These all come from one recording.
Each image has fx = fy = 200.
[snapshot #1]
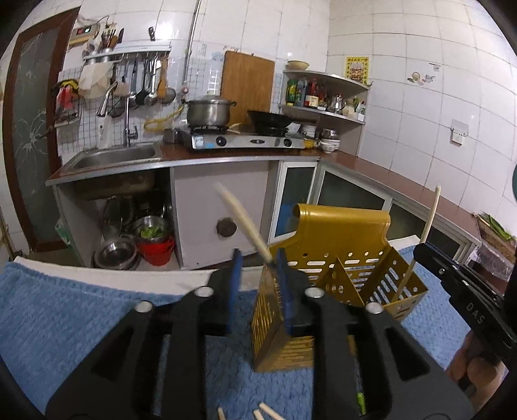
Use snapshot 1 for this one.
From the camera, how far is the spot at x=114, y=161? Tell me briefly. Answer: Maybe 72 cm.
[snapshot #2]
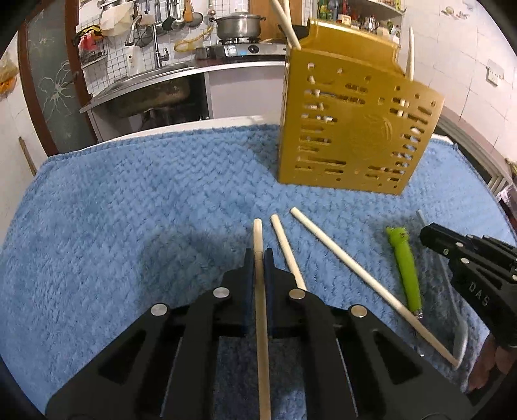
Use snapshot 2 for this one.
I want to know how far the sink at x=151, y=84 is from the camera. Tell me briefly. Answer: Close to 68 cm.
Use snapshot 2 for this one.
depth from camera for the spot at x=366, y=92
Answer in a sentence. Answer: It's 12 cm away.
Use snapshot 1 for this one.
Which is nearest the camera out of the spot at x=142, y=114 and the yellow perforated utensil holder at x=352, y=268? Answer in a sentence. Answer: The closer one is the yellow perforated utensil holder at x=352, y=268.
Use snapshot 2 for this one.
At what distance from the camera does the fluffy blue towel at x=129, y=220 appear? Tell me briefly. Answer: 16 cm from the camera.
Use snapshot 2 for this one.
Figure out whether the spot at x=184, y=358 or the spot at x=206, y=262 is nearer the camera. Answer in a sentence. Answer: The spot at x=184, y=358 is closer to the camera.
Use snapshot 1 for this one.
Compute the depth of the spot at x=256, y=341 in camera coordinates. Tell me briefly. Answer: 17 cm from the camera.
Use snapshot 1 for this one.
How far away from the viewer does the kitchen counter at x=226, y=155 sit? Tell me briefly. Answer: Depth: 89 cm.
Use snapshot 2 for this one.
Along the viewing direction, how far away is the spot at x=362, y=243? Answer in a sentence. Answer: The depth is 15 cm.
